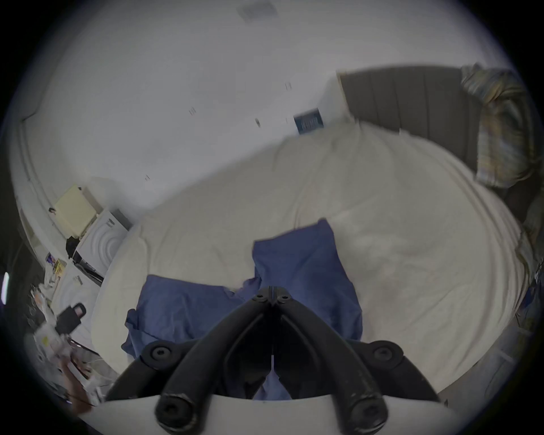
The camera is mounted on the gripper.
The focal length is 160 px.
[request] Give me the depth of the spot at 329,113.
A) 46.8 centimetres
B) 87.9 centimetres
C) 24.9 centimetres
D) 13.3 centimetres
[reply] B
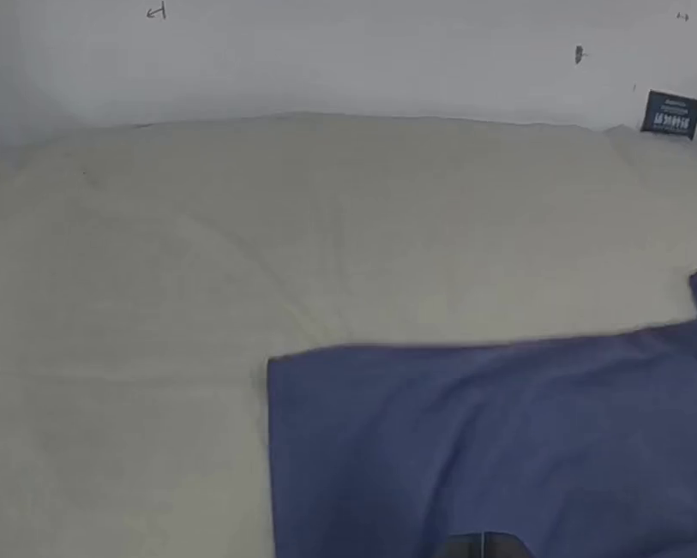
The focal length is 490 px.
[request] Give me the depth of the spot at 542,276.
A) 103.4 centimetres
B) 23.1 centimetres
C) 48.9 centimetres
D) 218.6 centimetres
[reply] C
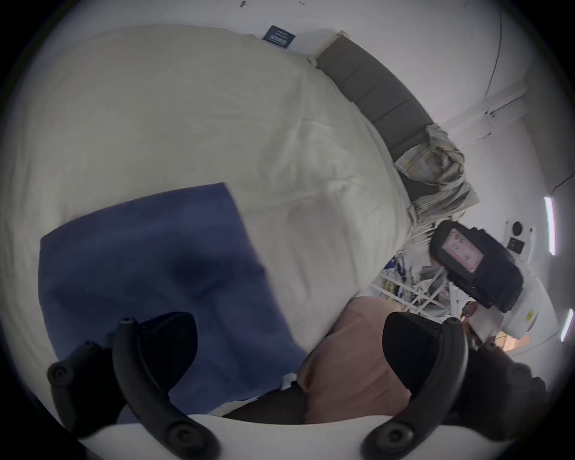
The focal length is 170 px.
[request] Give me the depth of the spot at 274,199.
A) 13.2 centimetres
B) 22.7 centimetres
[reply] B
